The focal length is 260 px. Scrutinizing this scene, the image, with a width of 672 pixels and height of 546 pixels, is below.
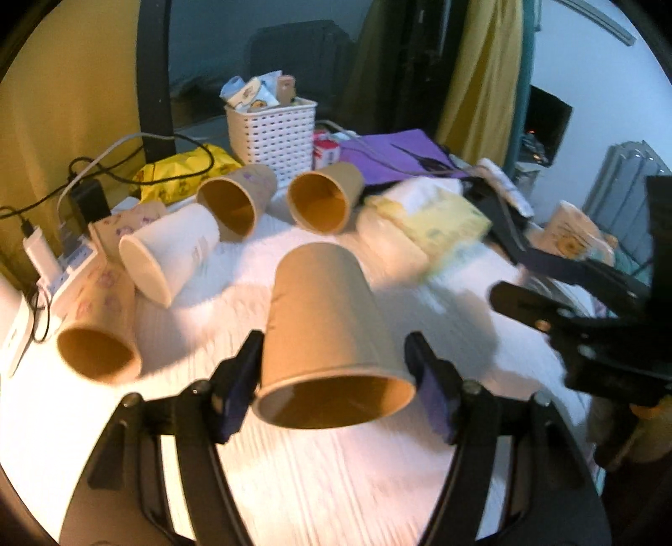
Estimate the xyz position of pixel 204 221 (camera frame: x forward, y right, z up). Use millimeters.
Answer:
(208, -117, 45)

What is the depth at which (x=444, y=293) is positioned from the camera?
0.767 ft

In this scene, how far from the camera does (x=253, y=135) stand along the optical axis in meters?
0.26

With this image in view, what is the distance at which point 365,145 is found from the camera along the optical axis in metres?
0.36

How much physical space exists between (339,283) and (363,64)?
3.040 ft

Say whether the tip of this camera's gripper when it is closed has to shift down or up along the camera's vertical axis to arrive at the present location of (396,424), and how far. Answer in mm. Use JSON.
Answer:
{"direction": "down", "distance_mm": 70}

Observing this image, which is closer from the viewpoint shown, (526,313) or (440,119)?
(526,313)

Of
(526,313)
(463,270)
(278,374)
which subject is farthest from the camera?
(463,270)

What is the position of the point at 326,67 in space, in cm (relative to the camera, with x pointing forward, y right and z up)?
(57.4, -2.2, 59.4)

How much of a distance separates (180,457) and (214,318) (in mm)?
162

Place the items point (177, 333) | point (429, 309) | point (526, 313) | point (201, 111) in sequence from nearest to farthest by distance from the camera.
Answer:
1. point (526, 313)
2. point (177, 333)
3. point (429, 309)
4. point (201, 111)

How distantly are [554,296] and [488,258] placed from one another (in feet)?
0.34

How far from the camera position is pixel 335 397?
0.400ft

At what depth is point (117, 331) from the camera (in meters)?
0.12

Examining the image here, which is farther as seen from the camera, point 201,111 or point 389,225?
point 201,111

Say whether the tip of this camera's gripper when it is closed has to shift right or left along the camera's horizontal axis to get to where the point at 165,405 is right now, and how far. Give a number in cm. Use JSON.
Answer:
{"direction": "left", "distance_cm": 5.9}

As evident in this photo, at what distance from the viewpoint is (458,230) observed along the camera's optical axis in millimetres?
225

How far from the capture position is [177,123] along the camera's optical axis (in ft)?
1.03

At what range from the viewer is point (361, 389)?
0.393ft

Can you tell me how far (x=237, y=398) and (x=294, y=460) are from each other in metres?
0.09

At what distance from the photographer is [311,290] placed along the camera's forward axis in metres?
0.11

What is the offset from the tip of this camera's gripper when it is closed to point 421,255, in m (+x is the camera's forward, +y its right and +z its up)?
(0.077, 0.073, 0.048)

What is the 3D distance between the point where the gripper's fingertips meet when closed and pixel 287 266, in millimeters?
45

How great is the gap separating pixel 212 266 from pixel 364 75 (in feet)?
2.88

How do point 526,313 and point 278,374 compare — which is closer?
point 278,374

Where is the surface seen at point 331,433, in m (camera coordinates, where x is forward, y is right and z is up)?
(0.144, -0.002, -0.105)

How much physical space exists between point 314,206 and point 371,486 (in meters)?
0.27
